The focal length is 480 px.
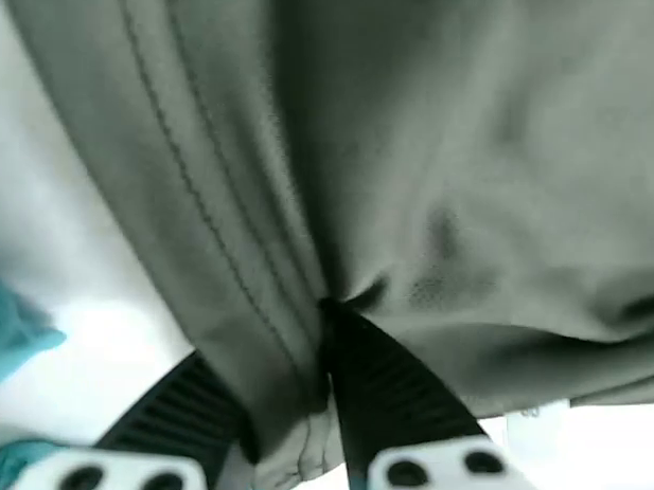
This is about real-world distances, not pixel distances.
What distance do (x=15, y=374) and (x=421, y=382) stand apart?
95mm

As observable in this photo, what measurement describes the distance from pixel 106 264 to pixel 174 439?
0.036m

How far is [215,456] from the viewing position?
79 mm

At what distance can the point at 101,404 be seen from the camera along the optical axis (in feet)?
0.414

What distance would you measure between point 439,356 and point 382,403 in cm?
5.8

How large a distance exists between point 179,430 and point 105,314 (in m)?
0.034

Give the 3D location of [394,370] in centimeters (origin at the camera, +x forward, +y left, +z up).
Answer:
(9.7, -1.4, -2.6)

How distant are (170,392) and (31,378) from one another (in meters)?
0.048

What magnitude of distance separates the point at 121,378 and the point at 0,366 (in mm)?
26

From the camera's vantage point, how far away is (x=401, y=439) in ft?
0.267

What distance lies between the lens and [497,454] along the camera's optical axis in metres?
0.075

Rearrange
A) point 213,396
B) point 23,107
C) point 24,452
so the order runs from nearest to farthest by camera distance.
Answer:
point 23,107 → point 213,396 → point 24,452

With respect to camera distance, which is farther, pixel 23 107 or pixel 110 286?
pixel 110 286

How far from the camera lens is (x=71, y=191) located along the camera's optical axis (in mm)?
82

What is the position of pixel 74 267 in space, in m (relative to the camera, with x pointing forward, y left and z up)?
(0.093, 0.049, -0.004)

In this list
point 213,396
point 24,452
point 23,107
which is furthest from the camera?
point 24,452

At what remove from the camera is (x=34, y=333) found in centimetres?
10.5

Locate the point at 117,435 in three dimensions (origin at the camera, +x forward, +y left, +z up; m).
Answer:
(0.081, 0.035, -0.032)

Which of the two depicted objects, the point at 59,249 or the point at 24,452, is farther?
the point at 24,452

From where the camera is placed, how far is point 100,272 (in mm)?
95

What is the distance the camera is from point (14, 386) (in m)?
0.117

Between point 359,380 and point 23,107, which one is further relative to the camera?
point 359,380

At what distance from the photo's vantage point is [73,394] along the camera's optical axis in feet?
0.397
